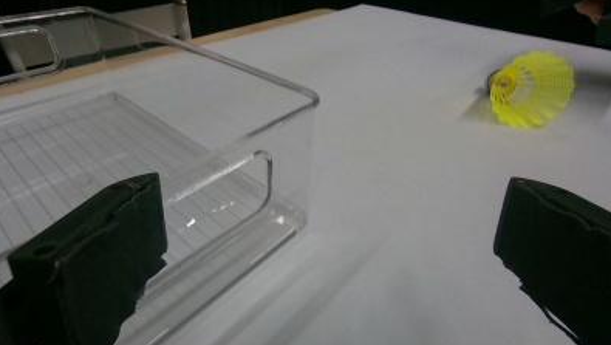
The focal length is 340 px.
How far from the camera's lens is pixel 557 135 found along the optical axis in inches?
11.69

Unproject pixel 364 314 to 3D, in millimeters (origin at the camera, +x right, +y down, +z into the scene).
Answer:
(27, 66, 155)

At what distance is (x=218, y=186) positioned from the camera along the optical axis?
0.221m

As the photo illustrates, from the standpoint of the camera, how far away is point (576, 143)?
0.287 m

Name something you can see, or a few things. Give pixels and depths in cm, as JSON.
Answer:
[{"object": "shuttlecock", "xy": [531, 88], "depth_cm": 30.3}, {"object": "bin", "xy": [126, 144], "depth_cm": 25.5}]

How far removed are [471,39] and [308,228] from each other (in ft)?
1.541

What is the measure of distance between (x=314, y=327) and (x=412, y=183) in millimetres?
126

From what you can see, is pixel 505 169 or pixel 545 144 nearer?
pixel 505 169

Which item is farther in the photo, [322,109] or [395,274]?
[322,109]

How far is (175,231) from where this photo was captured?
7.44 inches

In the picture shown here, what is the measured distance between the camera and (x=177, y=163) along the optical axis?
0.785 feet

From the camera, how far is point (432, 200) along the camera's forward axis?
221 mm

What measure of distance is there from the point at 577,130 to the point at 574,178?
0.086 meters

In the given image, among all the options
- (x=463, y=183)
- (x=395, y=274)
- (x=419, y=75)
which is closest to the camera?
(x=395, y=274)

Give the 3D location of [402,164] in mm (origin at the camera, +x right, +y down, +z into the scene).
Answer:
(72, -6, 250)

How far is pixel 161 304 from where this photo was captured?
13.6cm

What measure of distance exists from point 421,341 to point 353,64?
33.6cm

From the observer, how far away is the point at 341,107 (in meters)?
0.320
